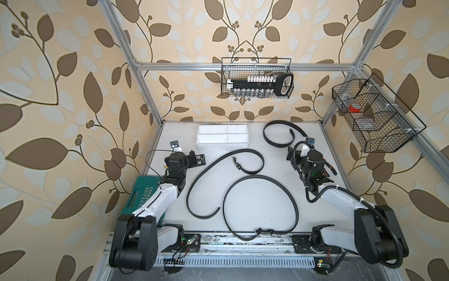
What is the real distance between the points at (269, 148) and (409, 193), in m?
0.64
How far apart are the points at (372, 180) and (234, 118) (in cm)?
86.1
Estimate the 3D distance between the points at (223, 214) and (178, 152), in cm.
36.6
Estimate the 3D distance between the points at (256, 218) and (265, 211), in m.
0.06
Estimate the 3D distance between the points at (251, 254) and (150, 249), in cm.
47.5
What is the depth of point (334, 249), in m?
0.74
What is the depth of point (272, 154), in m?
1.05
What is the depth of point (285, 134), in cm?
115.5
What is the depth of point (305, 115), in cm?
122.6
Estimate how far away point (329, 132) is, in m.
1.24
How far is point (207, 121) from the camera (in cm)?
124.9
